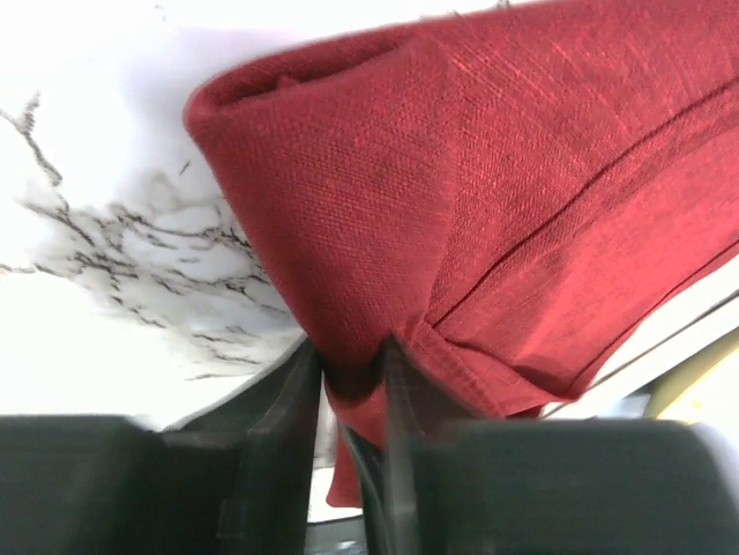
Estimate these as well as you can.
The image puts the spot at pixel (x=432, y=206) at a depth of 122 millimeters.
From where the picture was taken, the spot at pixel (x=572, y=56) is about 114 millimeters away.
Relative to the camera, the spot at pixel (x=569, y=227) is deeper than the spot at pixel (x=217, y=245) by 46 millimeters.
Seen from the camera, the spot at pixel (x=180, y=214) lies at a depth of 108 millimeters.
